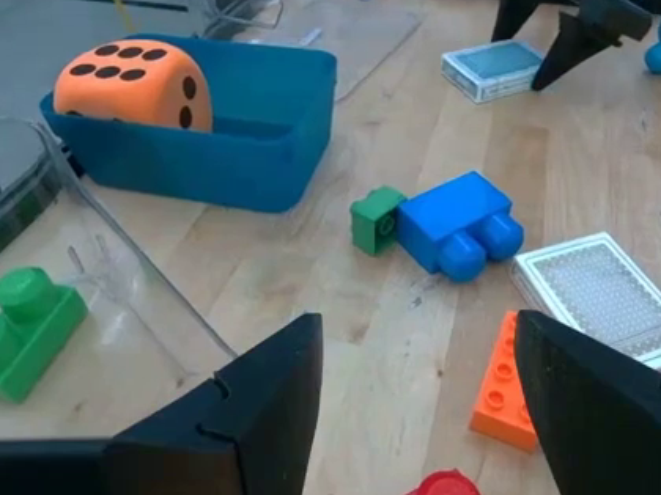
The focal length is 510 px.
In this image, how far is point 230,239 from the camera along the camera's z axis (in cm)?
35.1

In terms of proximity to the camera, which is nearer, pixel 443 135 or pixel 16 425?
pixel 16 425

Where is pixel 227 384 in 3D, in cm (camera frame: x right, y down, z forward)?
(-1.4, 1.9, 7.4)

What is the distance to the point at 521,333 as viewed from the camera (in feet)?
0.33

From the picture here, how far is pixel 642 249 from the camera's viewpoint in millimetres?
319

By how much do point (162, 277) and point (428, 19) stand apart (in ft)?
1.45

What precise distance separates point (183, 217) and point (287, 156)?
0.10 metres

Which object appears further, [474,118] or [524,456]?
[474,118]

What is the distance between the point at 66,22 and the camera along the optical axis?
2733 mm

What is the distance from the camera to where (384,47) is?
1.756 feet

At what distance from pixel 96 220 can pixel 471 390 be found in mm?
278

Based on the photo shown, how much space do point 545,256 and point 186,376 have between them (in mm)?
216

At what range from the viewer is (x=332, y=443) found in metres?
0.25

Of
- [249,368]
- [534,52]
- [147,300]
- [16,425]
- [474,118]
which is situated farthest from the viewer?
[534,52]

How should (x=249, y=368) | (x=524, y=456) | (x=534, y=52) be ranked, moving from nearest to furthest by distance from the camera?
(x=249, y=368)
(x=524, y=456)
(x=534, y=52)

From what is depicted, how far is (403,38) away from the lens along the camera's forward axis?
0.55 meters

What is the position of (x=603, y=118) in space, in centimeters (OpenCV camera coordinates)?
(23.9, -11.3, 42.5)

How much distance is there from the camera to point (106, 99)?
0.34m

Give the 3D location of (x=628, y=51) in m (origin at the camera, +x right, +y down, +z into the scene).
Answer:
(0.314, -0.207, 0.507)

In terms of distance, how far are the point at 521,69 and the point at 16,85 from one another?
2457mm

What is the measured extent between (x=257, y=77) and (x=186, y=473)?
0.41 metres

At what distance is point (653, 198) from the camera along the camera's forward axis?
352mm

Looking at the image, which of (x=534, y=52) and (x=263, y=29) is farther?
(x=534, y=52)
